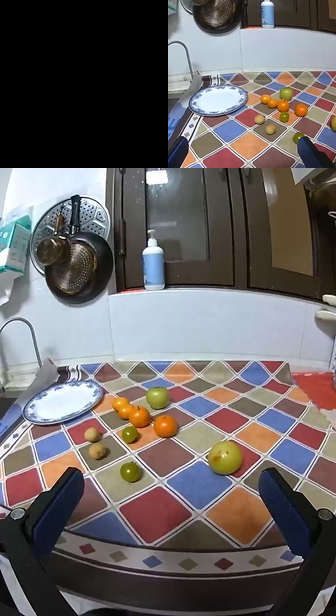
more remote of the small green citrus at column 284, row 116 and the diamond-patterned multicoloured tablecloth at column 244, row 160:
small green citrus
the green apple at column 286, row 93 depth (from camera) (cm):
44.5
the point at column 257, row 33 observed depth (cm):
57.2
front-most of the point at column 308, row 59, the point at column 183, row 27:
point at column 183, row 27
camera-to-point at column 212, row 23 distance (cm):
50.7
